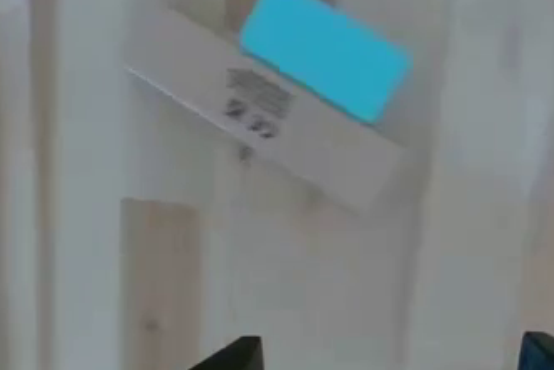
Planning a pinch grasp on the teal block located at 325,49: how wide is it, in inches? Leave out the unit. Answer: 1.2
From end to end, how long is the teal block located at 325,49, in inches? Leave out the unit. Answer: 2.4
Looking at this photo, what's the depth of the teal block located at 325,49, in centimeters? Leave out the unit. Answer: 20.4
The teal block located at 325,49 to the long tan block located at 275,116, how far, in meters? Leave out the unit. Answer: 0.031
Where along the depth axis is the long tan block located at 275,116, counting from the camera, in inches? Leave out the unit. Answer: 8.4
